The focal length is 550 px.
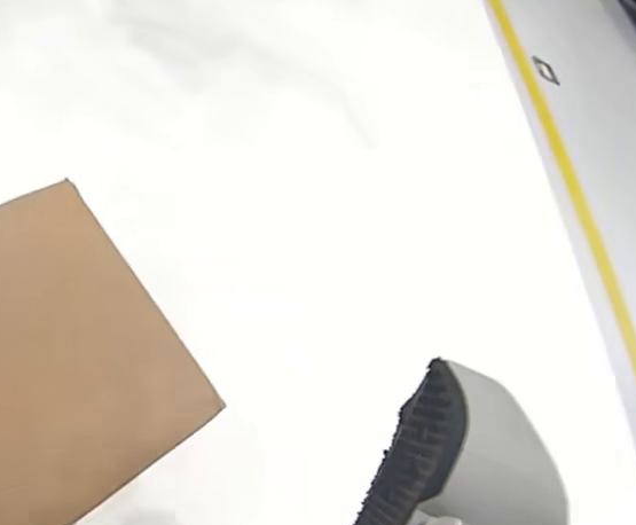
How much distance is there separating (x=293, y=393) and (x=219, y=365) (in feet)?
0.13

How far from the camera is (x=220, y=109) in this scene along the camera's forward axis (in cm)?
32.9

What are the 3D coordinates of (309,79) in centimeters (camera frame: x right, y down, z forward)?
(-0.9, -11.7, 39.0)

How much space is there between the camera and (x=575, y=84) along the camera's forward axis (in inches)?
120.16

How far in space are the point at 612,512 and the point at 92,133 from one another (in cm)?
36.7

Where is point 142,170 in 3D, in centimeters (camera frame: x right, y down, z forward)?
(-8.8, -4.8, 27.5)

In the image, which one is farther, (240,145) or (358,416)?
(240,145)

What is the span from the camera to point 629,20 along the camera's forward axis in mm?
4214

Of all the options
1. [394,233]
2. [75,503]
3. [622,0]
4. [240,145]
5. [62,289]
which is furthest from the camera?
[622,0]

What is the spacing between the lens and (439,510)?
0.09 m

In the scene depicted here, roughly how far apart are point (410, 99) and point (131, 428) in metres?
0.37

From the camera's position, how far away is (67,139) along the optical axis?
0.26 meters

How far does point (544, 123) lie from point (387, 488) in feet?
8.96

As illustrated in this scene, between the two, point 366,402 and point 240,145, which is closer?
point 366,402

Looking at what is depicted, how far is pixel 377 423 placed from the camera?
280 mm

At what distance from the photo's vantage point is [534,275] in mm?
423

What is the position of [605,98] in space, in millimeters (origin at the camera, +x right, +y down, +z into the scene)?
(1355, -777, 3212)

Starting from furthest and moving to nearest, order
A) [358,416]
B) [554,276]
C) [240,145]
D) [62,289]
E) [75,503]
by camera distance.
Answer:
[554,276], [240,145], [358,416], [62,289], [75,503]

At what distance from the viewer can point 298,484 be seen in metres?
0.24

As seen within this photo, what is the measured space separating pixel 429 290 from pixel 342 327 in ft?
0.25

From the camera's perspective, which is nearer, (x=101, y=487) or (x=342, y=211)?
(x=101, y=487)

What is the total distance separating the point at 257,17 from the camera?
39.2cm

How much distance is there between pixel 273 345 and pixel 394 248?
4.61 inches
